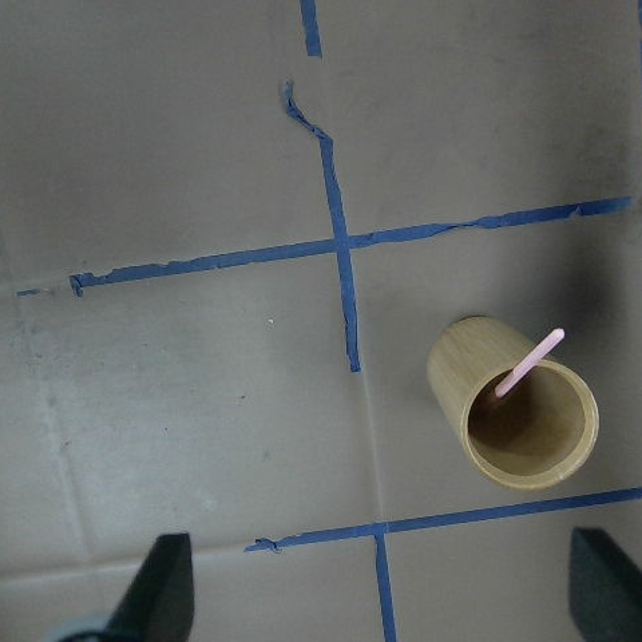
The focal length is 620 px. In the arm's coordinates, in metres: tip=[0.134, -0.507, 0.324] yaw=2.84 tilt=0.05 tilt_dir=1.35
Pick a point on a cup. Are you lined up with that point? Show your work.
Cup: pixel (530, 438)
Spot straight below the gripper: (347, 336)
Error right in the picture: about 0.122 m
Error up in the picture: about -0.060 m
Picture right, in the arm's axes = (cos(yaw), sin(yaw)) = (cos(2.84), sin(2.84)) = (-0.955, 0.297)
Picture up, in the arm's axes = (-sin(yaw), cos(yaw)) = (-0.297, -0.955)
Move = error right * picture right + error up * picture up = 0.122 * (-0.955, 0.297) + (-0.060) * (-0.297, -0.955) = (-0.099, 0.094) m
Target = tip + move = (0.134, -0.507) + (-0.099, 0.094) = (0.035, -0.413) m
Distance to move = sqrt((-0.099)^2 + 0.094^2) = 0.137 m
Lined up (within 0.02 m)? 0.137 >= 0.02, so no
